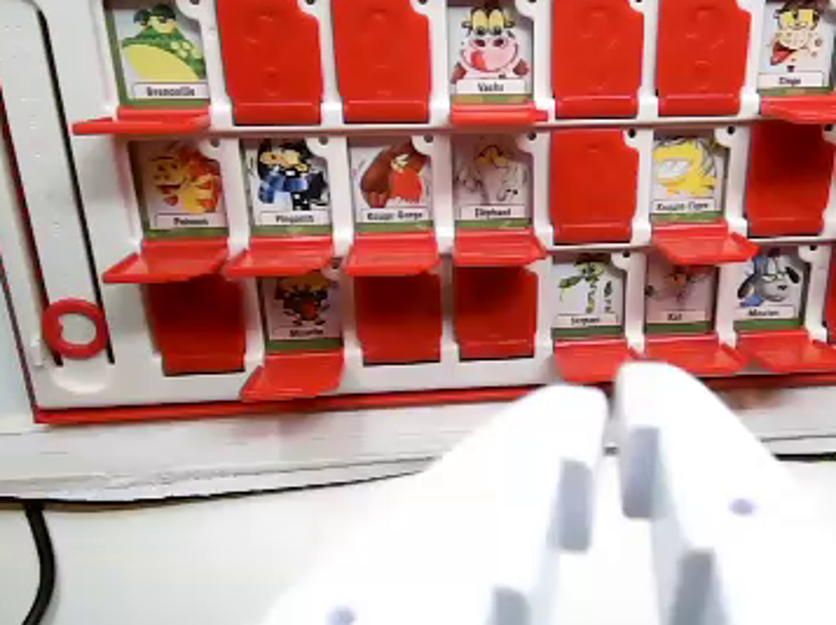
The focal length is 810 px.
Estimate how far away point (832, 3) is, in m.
0.244
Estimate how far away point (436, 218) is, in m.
0.254
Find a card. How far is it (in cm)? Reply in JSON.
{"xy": [155, 40], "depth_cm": 23.0}
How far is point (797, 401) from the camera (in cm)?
29.1
